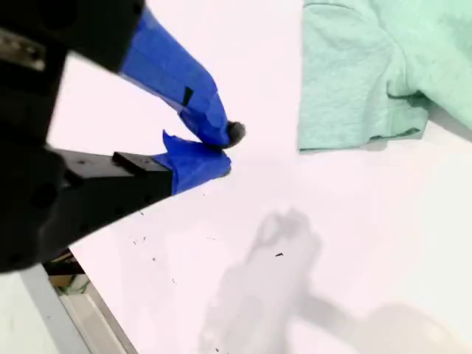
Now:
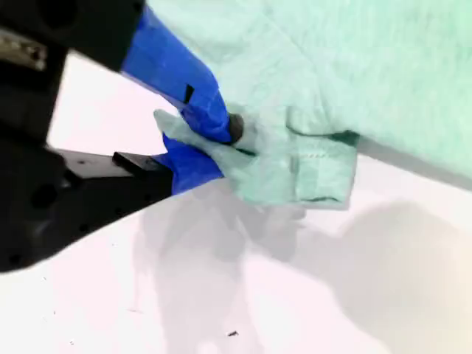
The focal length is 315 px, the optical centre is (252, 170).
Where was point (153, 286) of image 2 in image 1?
[217, 227]
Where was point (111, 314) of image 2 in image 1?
[181, 245]
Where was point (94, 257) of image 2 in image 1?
[170, 207]
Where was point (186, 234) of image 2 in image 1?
[247, 195]
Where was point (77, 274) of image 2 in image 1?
[155, 218]
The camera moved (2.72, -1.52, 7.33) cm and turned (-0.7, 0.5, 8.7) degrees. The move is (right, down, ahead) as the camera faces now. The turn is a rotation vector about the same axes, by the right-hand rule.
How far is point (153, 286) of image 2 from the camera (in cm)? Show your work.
Same point in image 1: (217, 227)
Lens distortion: too large to triangulate
Depth ≈ 15.5 cm
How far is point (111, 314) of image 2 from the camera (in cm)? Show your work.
Same point in image 1: (181, 245)
Lens distortion: too large to triangulate
Depth ≈ 17.0 cm
